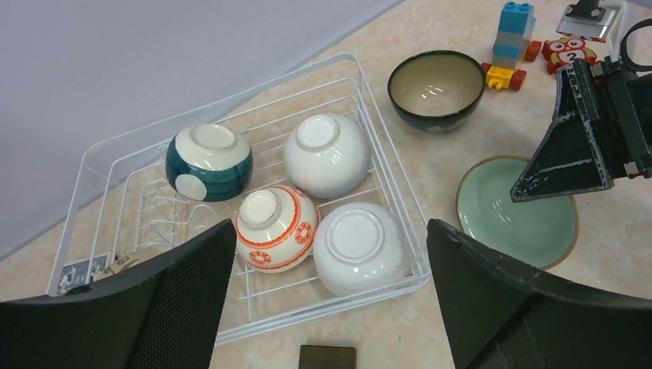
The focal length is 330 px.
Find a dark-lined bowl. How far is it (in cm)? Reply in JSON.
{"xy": [435, 84], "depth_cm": 47.5}
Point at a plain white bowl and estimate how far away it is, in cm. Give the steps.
Position in the image: (327, 159)
Endpoints: (297, 186), (358, 125)
Apparent size = sqrt((358 - 297)^2 + (186 - 125)^2) = 86 px
Real size ≈ 10.9 cm
Distance from the camera = focal length * real size / apparent size = 330 * 10.9 / 86 = 41.8 cm
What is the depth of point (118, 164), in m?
0.579
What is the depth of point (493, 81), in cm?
46.8
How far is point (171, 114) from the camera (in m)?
0.578
